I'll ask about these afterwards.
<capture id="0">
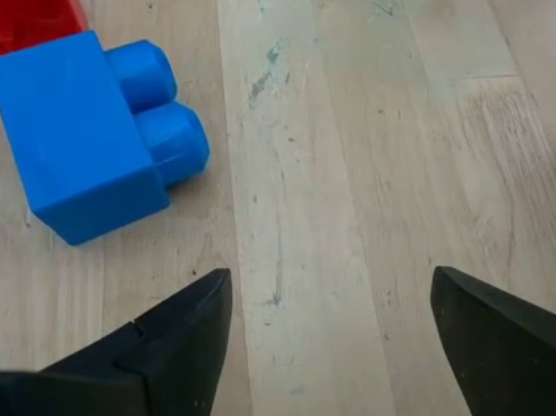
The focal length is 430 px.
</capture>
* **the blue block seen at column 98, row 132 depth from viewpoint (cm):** 14
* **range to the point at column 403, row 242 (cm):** 16
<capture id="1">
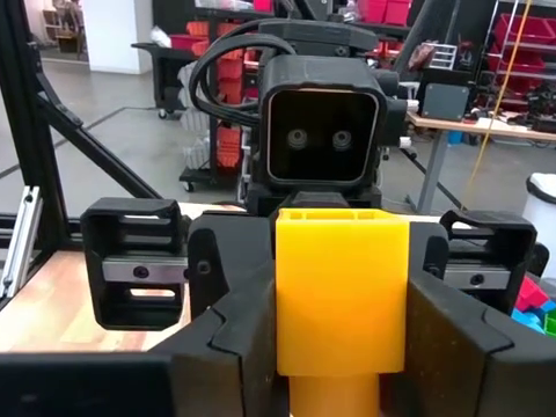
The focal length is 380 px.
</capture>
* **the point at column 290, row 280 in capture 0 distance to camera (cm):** 15
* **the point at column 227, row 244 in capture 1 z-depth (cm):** 13
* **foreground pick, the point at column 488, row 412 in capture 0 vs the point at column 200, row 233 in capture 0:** point at column 488, row 412 in capture 0
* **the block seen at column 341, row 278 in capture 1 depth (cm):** 8
